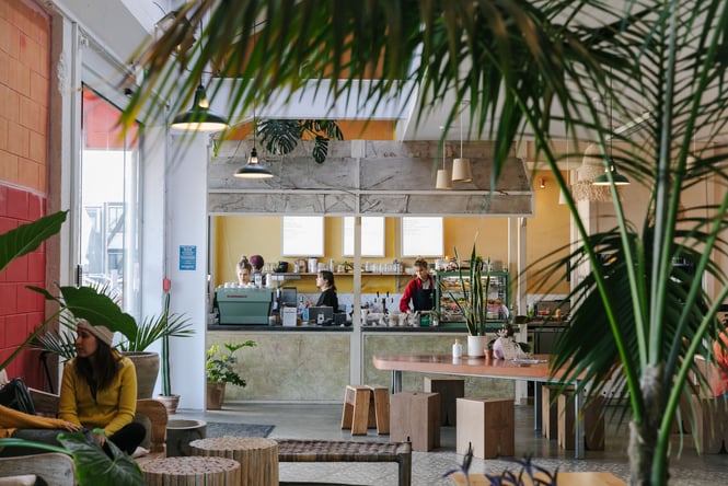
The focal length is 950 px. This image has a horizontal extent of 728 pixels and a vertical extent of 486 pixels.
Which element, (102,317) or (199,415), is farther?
(199,415)

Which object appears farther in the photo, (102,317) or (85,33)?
(85,33)

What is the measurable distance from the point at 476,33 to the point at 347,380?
9783 millimetres

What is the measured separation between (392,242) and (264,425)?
19.2 ft

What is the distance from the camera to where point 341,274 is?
1491 cm

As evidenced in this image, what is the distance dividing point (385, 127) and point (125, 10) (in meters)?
8.43

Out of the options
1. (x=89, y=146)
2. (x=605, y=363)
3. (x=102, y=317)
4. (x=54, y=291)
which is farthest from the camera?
(x=89, y=146)

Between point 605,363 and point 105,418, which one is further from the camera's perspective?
point 105,418

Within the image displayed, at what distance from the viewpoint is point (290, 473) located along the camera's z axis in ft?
23.7

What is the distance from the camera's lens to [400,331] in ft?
37.1

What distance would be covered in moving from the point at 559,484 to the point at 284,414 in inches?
240

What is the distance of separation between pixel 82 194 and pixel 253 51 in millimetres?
6594

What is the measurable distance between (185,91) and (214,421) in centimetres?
870

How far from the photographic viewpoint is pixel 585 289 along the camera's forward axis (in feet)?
9.67

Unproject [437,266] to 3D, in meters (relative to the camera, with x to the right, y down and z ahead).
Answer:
(0.99, 0.32, 12.86)

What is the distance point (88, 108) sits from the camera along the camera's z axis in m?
7.92

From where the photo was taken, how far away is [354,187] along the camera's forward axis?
11.4m

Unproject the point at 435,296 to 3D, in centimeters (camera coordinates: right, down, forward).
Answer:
(93, 70, 1248)

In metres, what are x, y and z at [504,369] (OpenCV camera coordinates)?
(1.19, 1.07, 8.05)

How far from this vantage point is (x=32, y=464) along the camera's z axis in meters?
3.96

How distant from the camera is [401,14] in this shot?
152cm

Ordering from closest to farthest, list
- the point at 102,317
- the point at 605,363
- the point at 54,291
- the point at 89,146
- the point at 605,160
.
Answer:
the point at 605,160 → the point at 605,363 → the point at 102,317 → the point at 54,291 → the point at 89,146

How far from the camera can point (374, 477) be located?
7078 mm
